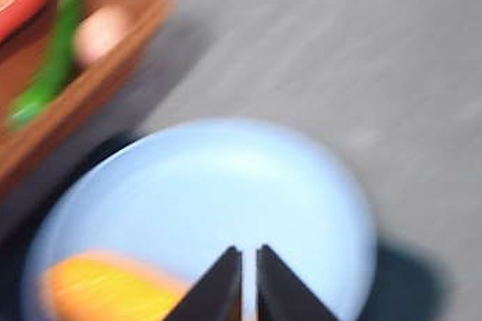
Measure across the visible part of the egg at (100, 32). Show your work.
Actual span ≈ 5.6 cm
Endpoints: (74, 51), (127, 13)
Apparent span = √((127 − 74)² + (51 − 13)²) = 65 px
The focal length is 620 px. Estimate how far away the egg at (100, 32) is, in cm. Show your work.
Depth = focal length × actual span ÷ apparent span = 620 × 5.6 ÷ 65 = 53.4 cm
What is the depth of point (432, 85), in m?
0.524
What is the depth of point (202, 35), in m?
0.591
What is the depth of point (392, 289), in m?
0.384
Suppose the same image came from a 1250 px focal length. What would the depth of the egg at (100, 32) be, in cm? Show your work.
Depth = focal length × actual span ÷ apparent span = 1250 × 5.6 ÷ 65 = 107.7 cm
